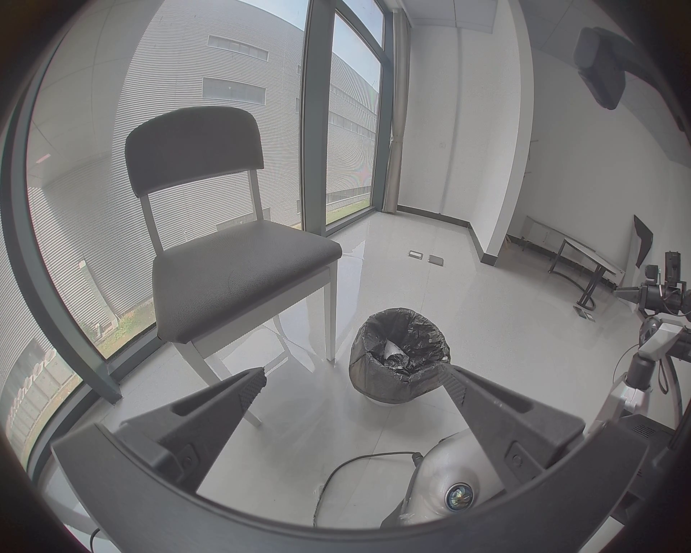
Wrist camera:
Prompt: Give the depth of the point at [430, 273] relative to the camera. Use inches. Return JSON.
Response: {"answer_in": 47.6}

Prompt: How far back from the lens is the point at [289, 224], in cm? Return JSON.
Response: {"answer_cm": 125.2}

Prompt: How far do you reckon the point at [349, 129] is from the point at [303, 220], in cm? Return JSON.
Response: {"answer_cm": 105.9}

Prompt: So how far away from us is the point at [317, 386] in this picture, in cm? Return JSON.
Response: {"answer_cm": 55.9}

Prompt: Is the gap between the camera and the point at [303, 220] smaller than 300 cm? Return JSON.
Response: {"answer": true}

